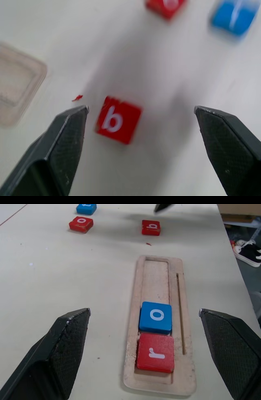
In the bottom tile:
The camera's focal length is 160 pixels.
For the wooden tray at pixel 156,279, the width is 61 mm.
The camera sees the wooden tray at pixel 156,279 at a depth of 203 mm.
